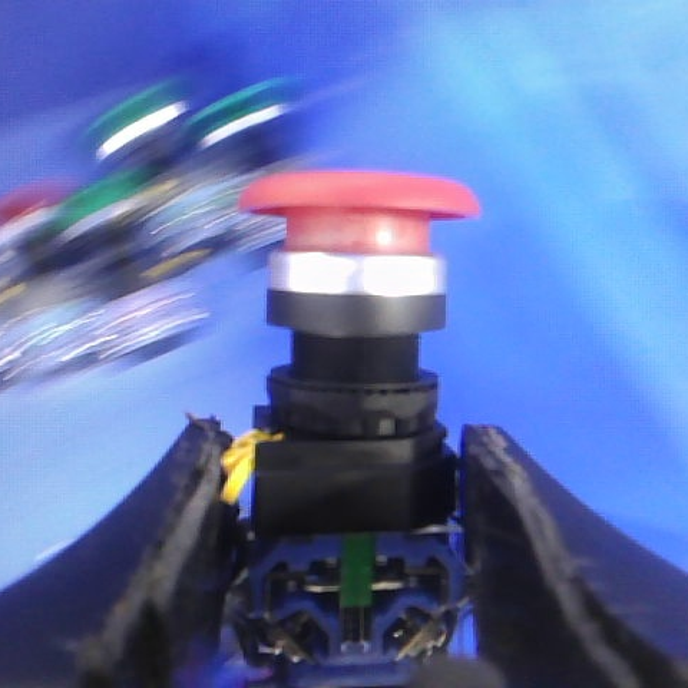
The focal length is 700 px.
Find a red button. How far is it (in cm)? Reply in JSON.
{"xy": [359, 201], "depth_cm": 10.1}
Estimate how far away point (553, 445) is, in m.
0.245
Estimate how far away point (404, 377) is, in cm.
10.8
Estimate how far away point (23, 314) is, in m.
0.305
